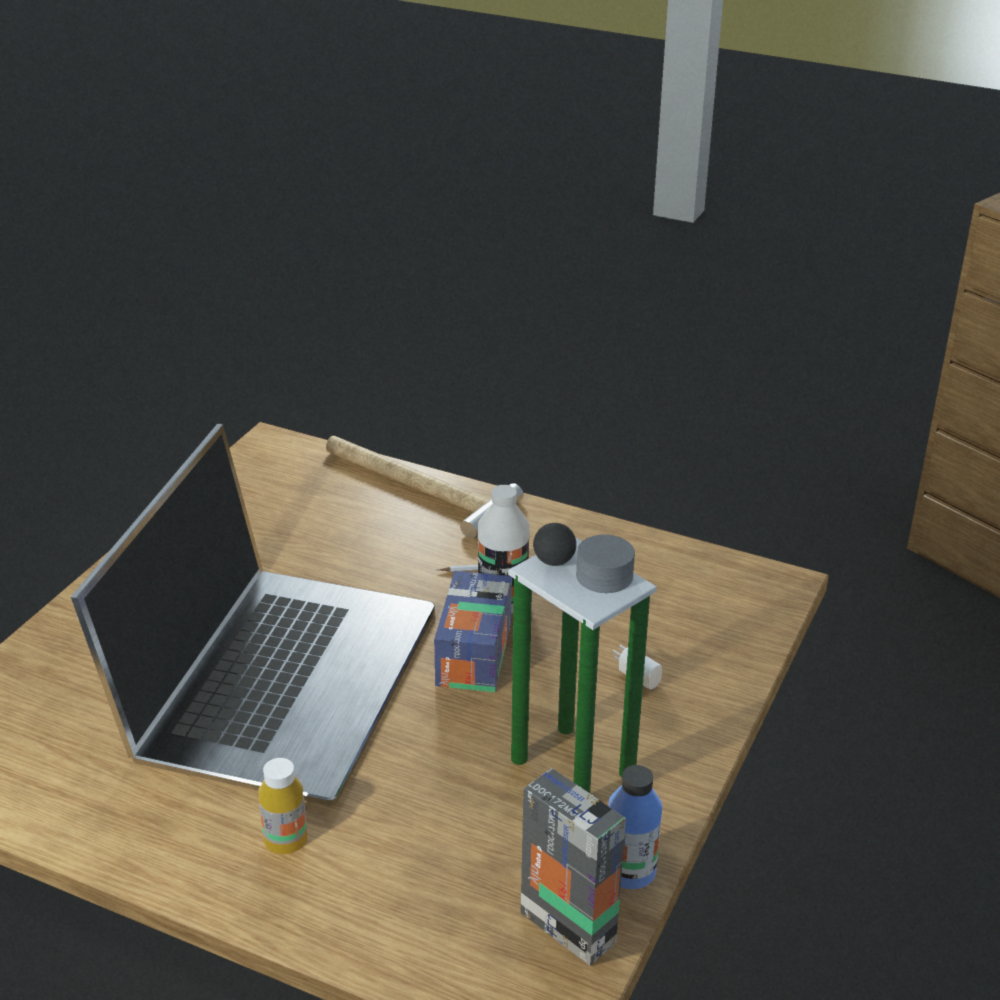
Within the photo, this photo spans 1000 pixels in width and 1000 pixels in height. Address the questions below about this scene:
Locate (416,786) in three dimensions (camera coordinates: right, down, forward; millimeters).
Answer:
(-90, 309, 1638)

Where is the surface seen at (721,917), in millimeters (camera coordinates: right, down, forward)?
(351, 661, 2402)

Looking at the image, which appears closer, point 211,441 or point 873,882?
point 211,441

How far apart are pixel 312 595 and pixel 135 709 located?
1.017 ft

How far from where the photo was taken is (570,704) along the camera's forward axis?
1683mm

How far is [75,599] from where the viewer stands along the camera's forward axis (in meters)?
1.546

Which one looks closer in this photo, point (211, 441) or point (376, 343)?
point (211, 441)

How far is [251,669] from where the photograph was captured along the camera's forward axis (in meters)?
1.775

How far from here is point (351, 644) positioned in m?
1.816

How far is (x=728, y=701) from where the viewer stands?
1755 mm

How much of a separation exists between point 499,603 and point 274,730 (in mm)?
301

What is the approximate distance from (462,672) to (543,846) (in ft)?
1.216

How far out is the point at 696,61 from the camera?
435.0cm

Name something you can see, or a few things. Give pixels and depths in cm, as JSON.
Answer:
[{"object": "box", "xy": [571, 865], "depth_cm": 139.4}]

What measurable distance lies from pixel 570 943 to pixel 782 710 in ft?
4.689

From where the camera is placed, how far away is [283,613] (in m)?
1.864

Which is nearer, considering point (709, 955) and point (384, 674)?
point (384, 674)

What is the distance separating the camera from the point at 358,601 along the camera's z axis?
1885 mm
